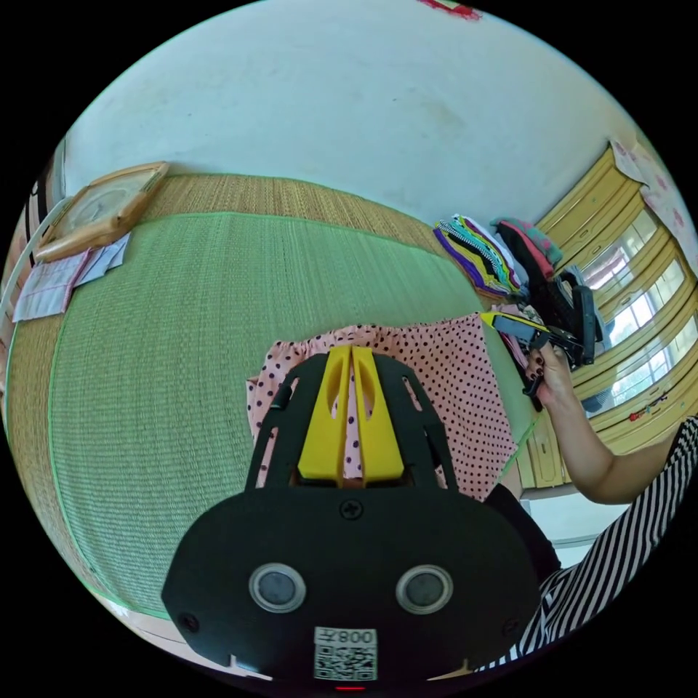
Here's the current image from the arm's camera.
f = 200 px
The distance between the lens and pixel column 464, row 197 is 876 millimetres.
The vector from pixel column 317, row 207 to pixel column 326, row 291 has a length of 399 millimetres.
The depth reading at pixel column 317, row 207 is 593 millimetres.
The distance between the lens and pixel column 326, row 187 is 689 millimetres.
